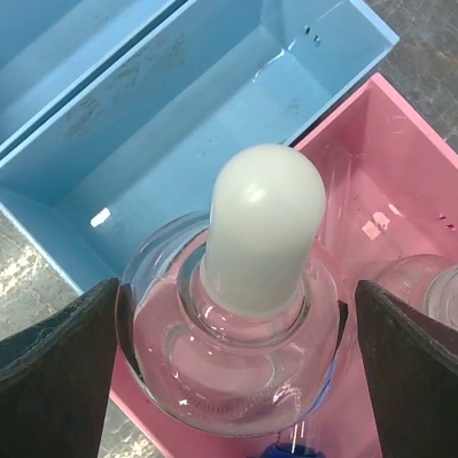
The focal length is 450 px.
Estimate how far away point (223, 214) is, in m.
0.095
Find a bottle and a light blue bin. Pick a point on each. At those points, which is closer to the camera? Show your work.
Bottle: at (239, 321), depth ≈ 12.0 cm
Light blue bin: at (274, 41), depth ≈ 25.8 cm
Depths: 12.0 < 25.8
Closer: bottle
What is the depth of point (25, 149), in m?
0.178
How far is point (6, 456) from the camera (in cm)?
7.4
